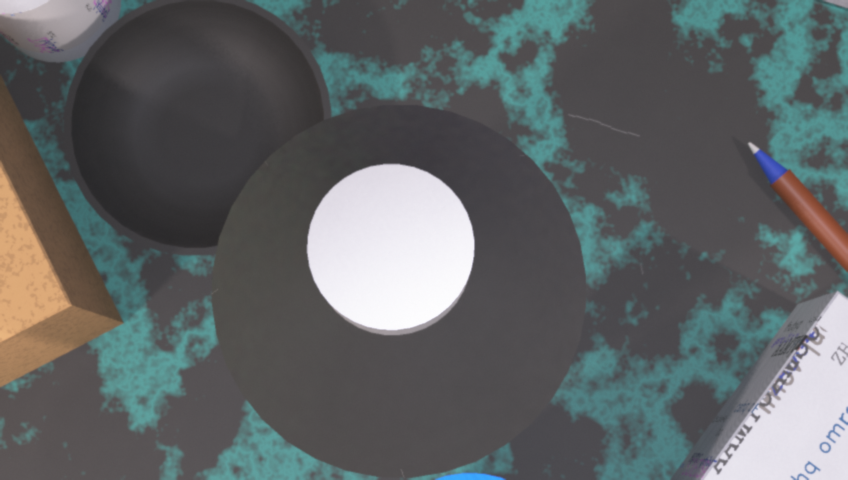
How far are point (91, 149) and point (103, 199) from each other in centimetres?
2.2

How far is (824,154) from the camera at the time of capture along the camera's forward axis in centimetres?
57.5

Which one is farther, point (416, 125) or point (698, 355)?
point (698, 355)

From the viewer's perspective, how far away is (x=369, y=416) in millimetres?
307

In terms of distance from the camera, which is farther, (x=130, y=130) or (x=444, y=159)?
(x=130, y=130)

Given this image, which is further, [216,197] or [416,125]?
[216,197]

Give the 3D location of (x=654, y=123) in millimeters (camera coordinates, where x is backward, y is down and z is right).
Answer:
(-577, -47, 93)

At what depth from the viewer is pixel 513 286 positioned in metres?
0.30

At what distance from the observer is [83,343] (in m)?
0.56

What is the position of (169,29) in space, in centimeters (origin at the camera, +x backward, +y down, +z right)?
(-56.7, -8.3, -10.1)

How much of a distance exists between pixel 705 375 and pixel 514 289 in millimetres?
283

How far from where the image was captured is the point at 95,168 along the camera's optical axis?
0.56 m

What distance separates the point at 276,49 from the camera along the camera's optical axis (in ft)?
1.86

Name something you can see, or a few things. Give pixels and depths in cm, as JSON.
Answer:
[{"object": "bottle", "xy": [398, 291], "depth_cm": 25.6}]

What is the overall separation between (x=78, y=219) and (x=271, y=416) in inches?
10.65

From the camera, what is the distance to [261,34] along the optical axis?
565 millimetres

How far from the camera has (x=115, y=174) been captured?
0.56 meters

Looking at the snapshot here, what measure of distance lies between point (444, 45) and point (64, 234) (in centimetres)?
16.9
